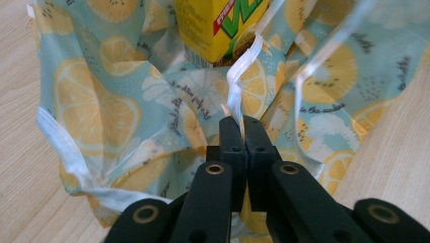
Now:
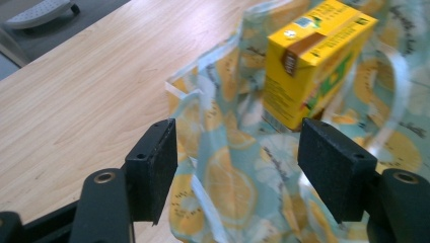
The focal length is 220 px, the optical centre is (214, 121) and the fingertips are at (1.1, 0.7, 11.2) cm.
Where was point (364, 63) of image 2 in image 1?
out of view
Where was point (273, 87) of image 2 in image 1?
[182, 7]
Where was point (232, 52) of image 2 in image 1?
out of view
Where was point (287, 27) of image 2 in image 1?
out of view
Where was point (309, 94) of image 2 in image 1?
[222, 11]
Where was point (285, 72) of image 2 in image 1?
out of view
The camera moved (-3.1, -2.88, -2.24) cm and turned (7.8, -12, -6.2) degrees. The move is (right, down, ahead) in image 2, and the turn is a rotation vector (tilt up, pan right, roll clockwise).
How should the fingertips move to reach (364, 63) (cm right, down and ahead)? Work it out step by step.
Same point in image 1: out of view, so can't triangulate
Depth ≈ 21.4 cm
Right of the camera ≈ 14.8 cm
Down from the camera ≈ -5.7 cm
From the fingertips = (right, down, depth) - fingertips = (14.8, -5.7, 21.4) - (1.1, 0.7, 11.2) = (13.7, -6.4, 10.2) cm
Would the fingertips close on that exact spot? no
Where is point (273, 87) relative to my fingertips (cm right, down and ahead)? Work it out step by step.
Same point in image 1: (182, 7)
Lens distortion: small
With the camera's turn undone = (182, 7) rotated by (-7.8, 12, 6.2) degrees = (239, 43)
Shift in y = 43 - 87 = -44 px
Pixels from centre = 43 - 121 = -78 px
Depth = (focal length * move down - pixels from centre * move ahead) / shift = (220 * (-2.88) - (-78) * (-2.24)) / (-44) = (-633.6 - 174.72) / (-44) = -808.32 / (-44) = 18.4 cm
Right of the camera = (x - centre x) * depth / focal length = (273 - 214) * 18.4 / 220 = 4.9 cm
Down from the camera = (y - centre y) * depth / focal length = (87 - 121) * 18.4 / 220 = -2.8 cm
From the fingertips = (right, down, depth) - fingertips = (4.9, -2.8, 18.4) - (1.1, 0.7, 11.2) = (3.8, -3.5, 7.2) cm
Would the fingertips close on that exact spot? no
